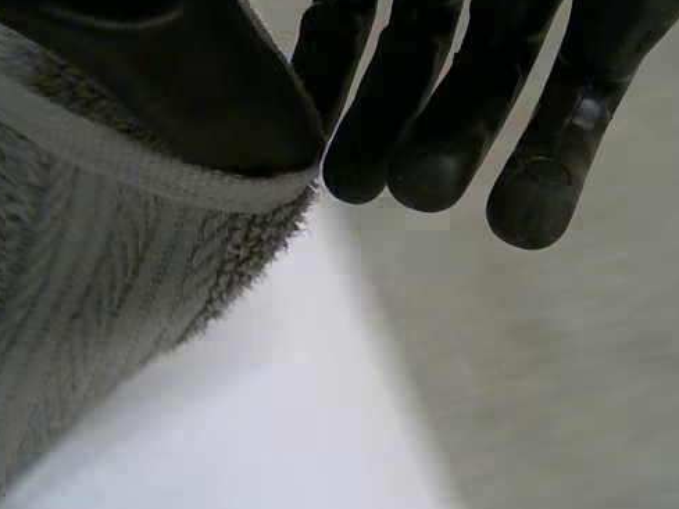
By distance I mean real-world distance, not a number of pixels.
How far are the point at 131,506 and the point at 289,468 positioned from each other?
149 mm

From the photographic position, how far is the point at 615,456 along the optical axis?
52.0cm

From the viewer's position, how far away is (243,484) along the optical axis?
1.317 ft

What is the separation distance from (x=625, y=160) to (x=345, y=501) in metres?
0.40

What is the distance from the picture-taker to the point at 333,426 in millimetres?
527

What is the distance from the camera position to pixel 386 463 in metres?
0.58

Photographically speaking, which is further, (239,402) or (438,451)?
(438,451)

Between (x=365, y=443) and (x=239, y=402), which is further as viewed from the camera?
(x=365, y=443)

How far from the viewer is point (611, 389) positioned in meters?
0.51

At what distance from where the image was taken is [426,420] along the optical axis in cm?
59.7

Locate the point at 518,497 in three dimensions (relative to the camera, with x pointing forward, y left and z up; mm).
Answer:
(565, -187, -253)

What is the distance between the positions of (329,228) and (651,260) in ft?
1.06

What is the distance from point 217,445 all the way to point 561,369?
0.34m

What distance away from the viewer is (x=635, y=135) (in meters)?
0.48

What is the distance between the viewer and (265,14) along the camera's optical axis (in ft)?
2.03

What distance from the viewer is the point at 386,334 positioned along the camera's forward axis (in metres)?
0.60

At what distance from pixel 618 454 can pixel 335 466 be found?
0.27 m

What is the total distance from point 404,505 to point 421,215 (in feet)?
1.02

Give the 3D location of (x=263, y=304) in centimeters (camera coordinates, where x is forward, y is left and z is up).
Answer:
(49.9, 6.9, -4.5)

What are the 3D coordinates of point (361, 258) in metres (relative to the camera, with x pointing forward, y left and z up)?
(0.606, -0.025, -0.005)

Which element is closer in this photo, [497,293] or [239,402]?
[239,402]
